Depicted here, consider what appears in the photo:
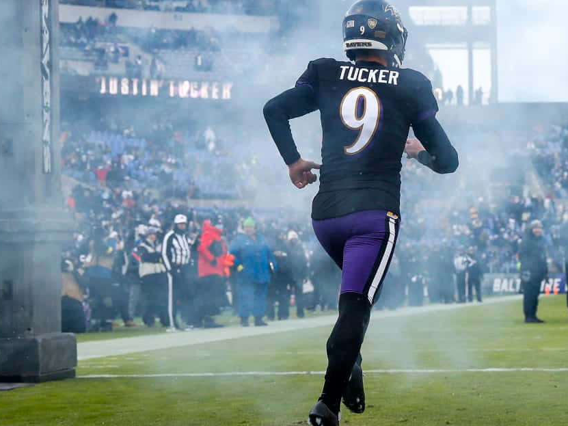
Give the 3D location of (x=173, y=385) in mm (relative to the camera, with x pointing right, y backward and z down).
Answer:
(-726, -7832, 1138)

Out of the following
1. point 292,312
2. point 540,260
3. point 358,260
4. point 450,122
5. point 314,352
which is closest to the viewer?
point 358,260

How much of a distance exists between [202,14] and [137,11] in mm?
2877

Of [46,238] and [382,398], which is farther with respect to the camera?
[46,238]

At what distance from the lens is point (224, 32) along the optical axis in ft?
150

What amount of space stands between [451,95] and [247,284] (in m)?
17.0

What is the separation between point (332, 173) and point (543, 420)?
1771mm

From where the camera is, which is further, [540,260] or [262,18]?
[262,18]

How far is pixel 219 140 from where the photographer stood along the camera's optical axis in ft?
115

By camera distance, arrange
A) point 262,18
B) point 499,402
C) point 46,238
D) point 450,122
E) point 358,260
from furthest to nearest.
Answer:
1. point 262,18
2. point 450,122
3. point 46,238
4. point 499,402
5. point 358,260

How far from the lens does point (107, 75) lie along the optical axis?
40.4m

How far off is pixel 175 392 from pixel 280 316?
43.2ft

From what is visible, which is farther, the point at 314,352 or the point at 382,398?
the point at 314,352

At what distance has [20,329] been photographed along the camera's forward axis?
28.1ft

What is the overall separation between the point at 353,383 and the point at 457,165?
103 cm

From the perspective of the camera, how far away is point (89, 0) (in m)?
46.4

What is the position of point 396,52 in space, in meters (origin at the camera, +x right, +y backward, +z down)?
(0.47, -4.90, -0.67)

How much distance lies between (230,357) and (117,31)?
35.6 meters

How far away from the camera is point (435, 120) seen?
15.6 feet

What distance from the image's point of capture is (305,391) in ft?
23.5

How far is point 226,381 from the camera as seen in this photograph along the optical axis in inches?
317

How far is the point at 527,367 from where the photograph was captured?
878 centimetres

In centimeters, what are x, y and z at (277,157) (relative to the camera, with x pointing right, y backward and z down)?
(-17, -3040, -143)
